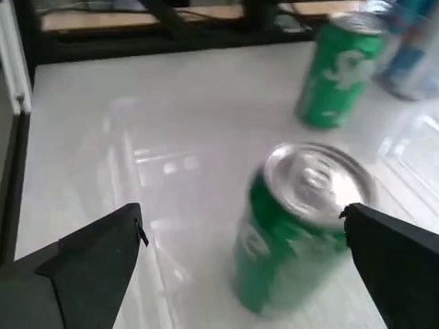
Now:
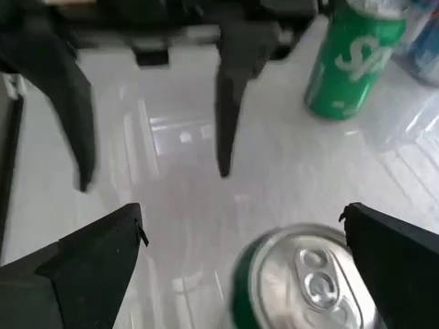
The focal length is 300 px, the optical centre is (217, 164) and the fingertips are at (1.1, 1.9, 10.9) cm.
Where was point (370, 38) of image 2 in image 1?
[354, 52]
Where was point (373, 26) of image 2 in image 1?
[355, 42]
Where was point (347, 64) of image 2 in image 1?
[335, 75]
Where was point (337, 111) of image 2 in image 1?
[327, 120]
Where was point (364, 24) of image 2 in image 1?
[348, 41]
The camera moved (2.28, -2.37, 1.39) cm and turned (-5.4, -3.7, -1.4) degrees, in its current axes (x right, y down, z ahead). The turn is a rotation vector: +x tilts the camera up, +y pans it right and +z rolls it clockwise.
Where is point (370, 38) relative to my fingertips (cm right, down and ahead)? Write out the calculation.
In image 1: (354, 52)
Lens distortion: small
Without the rotation = (354, 52) rotated by (5.4, 3.7, 1.4) degrees = (388, 18)
Shift in y = 18 - 38 = -20 px
Pixels from centre = 18 - 164 = -146 px
Depth = (focal length * move down - pixels from centre * move ahead) / shift = (300 * (-2.37) - (-146) * 1.39) / (-20) = (-711 - (-202.94)) / (-20) = -508.06 / (-20) = 25.4 cm
Right of the camera ≈ 13.1 cm
Down from the camera ≈ -10.8 cm
From the fingertips = (right, down, depth) - fingertips = (13.1, -10.8, 25.4) - (1.1, 1.9, 10.9) = (12.0, -12.7, 14.5) cm
Would the fingertips close on that exact spot? no
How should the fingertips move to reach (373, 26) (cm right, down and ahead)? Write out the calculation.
In image 1: (355, 42)
Lens distortion: small
Without the rotation = (355, 42) rotated by (5.4, 3.7, 1.4) degrees = (390, 7)
Shift in y = 7 - 26 = -19 px
Pixels from centre = 7 - 164 = -157 px
Depth = (focal length * move down - pixels from centre * move ahead) / shift = (300 * (-2.37) - (-157) * 1.39) / (-19) = (-711 - (-218.23)) / (-19) = -492.77 / (-19) = 25.9 cm
Right of the camera ≈ 13.6 cm
Down from the camera ≈ -12.0 cm
From the fingertips = (right, down, depth) - fingertips = (13.6, -12.0, 25.9) - (1.1, 1.9, 10.9) = (12.5, -13.9, 15.0) cm
Would the fingertips close on that exact spot? no
